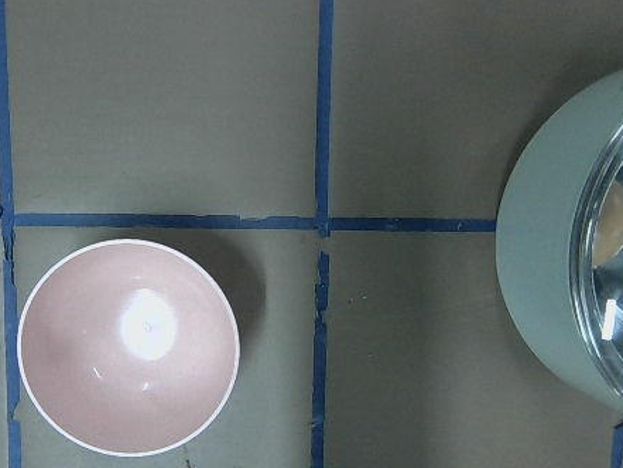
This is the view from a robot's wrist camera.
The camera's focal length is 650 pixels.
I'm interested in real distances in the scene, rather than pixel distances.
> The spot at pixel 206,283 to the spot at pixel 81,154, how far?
144 millimeters
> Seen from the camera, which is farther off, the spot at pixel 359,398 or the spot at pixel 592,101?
the spot at pixel 359,398
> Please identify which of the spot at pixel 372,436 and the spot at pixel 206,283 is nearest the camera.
the spot at pixel 206,283
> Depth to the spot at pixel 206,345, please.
481 millimeters
